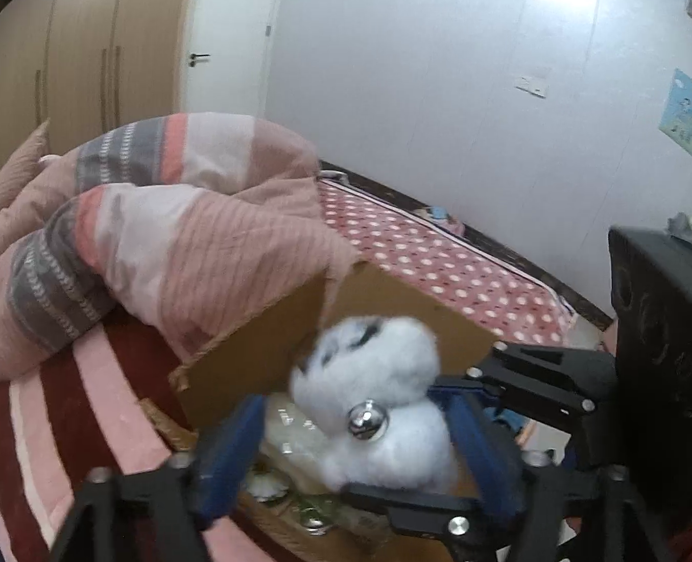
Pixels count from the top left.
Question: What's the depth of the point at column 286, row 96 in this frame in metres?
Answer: Roughly 2.42 m from the viewpoint.

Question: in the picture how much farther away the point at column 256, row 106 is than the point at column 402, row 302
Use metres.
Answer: About 2.34 m further away.

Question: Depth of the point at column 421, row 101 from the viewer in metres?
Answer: Estimated at 1.72 m.

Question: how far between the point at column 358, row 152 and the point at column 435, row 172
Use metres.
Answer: They're about 0.64 m apart.

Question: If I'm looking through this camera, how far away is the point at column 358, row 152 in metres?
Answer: I'd estimate 2.23 m.

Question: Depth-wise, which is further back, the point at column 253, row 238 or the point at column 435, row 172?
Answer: Probably the point at column 435, row 172.

